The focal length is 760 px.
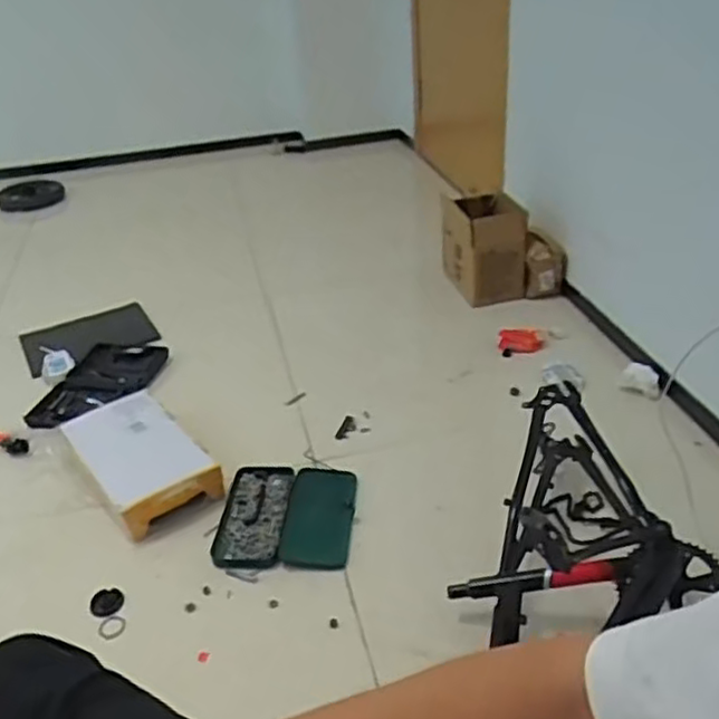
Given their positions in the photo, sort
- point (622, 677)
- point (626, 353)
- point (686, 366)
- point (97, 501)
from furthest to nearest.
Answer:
point (626, 353), point (97, 501), point (686, 366), point (622, 677)

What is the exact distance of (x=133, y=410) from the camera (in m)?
1.586

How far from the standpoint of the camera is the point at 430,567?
51.02 inches

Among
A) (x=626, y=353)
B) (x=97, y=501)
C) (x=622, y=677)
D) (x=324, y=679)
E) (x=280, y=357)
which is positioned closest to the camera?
(x=622, y=677)

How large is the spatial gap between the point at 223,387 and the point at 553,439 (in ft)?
2.502

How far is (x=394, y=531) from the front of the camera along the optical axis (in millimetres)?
1383

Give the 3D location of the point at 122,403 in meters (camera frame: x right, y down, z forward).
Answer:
(-0.497, 0.092, 1.586)

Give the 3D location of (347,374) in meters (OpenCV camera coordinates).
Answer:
(-0.027, 0.035, 1.741)

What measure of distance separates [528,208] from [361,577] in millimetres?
1074

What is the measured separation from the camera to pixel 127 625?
1240mm

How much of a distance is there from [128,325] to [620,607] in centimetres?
139.9

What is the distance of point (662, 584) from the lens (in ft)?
3.682

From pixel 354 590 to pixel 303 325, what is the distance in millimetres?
884

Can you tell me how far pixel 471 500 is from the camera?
4.622 ft

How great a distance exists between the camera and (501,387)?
173.1 cm

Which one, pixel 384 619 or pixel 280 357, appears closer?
pixel 384 619

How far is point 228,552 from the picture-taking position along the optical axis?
134.0cm

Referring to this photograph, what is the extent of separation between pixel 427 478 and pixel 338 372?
0.393 m

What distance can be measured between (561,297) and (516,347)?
0.247m

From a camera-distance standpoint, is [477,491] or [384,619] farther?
[477,491]

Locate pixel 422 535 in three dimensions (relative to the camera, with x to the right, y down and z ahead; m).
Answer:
(0.115, 0.319, 1.376)

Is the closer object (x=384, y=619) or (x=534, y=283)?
(x=384, y=619)

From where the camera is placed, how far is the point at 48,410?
1791 millimetres
